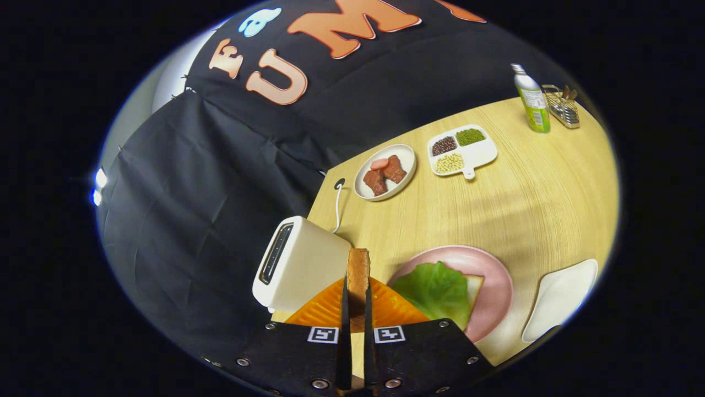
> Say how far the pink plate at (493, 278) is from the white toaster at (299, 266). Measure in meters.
About 0.310 m apart.
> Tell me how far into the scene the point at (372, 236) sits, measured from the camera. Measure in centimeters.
40.6 cm or so.
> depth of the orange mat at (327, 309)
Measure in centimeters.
The orange mat at (327, 309) sits about 9.4 cm away.
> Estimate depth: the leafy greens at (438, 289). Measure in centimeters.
21.4 cm from the camera.
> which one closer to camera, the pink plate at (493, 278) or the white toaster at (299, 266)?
The pink plate is in front.
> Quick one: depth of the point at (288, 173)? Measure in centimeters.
Depth: 99.9 cm.
